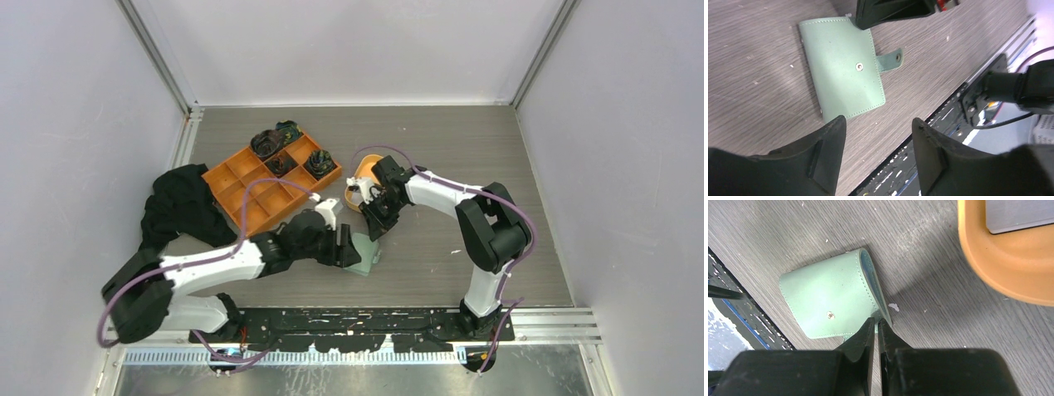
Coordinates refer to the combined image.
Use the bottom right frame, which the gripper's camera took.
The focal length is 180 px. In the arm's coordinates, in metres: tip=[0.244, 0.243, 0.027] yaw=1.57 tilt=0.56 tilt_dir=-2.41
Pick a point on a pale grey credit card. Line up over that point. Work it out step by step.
Pale grey credit card: pixel (1018, 214)
Spot straight below the gripper: (883, 312)
Offset right in the image ≈ 0.078 m
Offset up in the image ≈ 0.082 m
Image right, in the arm's axes = (cos(yaw), sin(yaw)) = (cos(1.57), sin(1.57)) = (0.001, 1.000)
Image up, in the arm's axes = (-sin(yaw), cos(yaw)) = (-1.000, 0.001)
Move = offset right · image right + offset up · image up = 0.078 · (0.001, 1.000) + 0.082 · (-1.000, 0.001) = (-0.082, 0.078) m
New position = tip + move = (0.244, 0.243) + (-0.082, 0.078) = (0.162, 0.321) m
Length of the move = √((-0.082)² + 0.078²) = 0.113 m
Lined up to begin with (within 0.02 m)? 0.113 ≥ 0.02, so no
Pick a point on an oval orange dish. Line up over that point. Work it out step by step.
Oval orange dish: pixel (1001, 265)
Spot straight below the gripper: (883, 312)
Offset right in the image ≈ 0.077 m
Offset up in the image ≈ 0.058 m
Image right, in the arm's axes = (cos(yaw), sin(yaw)) = (cos(1.57), sin(1.57)) = (0.001, 1.000)
Image up, in the arm's axes = (-sin(yaw), cos(yaw)) = (-1.000, 0.001)
Move = offset right · image right + offset up · image up = 0.077 · (0.001, 1.000) + 0.058 · (-1.000, 0.001) = (-0.058, 0.077) m
New position = tip + move = (0.244, 0.243) + (-0.058, 0.077) = (0.186, 0.320) m
Length of the move = √((-0.058)² + 0.077²) = 0.096 m
Lined up to begin with (within 0.02 m)? 0.096 ≥ 0.02, so no
